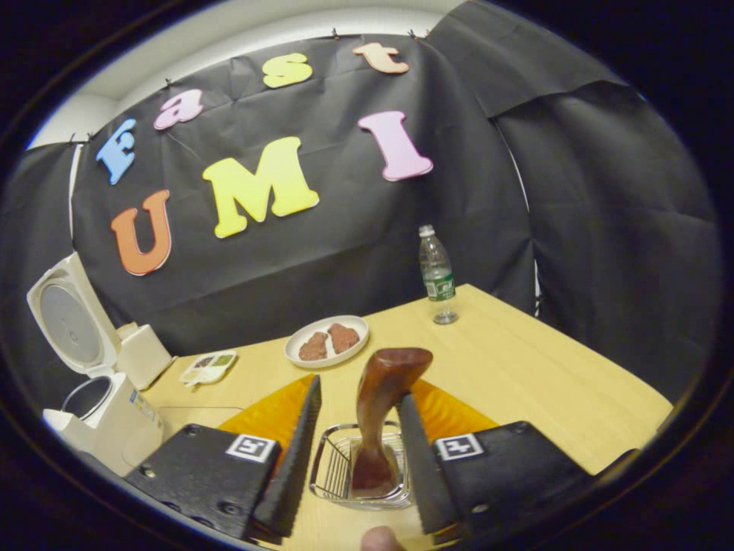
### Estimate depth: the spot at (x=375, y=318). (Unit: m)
0.658 meters.

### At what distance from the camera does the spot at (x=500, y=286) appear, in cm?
84.4 centimeters.

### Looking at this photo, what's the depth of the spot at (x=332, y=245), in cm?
72.1 centimeters.

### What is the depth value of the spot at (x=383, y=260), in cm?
75.4 centimeters.

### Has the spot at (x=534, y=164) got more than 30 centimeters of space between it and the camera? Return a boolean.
True

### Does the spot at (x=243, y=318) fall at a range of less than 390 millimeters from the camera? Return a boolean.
False

